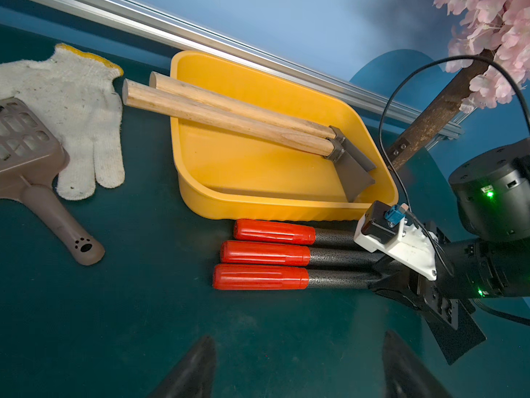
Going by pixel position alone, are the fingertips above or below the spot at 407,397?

above

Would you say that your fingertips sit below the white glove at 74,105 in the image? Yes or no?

yes

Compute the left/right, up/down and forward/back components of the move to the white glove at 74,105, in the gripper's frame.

25.9 centimeters left; 5.2 centimeters up; 23.6 centimeters forward

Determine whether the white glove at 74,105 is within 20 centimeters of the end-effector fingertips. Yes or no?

no

